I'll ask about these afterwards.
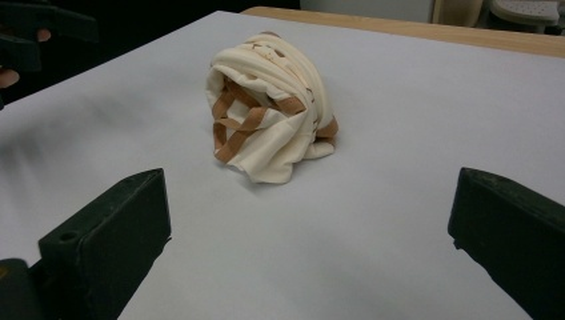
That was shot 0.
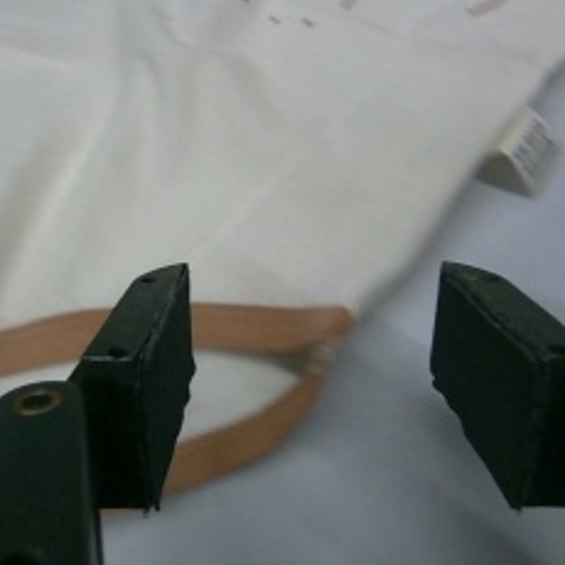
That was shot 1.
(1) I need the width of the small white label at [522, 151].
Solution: 16 mm
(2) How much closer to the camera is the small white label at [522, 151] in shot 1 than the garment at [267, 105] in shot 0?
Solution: 82 mm
